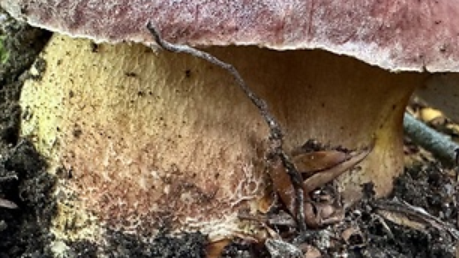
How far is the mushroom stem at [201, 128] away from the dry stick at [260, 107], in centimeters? approx 2.0 cm
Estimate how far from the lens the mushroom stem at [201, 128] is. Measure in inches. 9.1 in from the camera.
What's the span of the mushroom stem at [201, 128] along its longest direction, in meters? I make the mushroom stem at [201, 128] about 0.087 m.
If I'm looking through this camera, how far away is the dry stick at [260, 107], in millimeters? The depth is 218 mm.
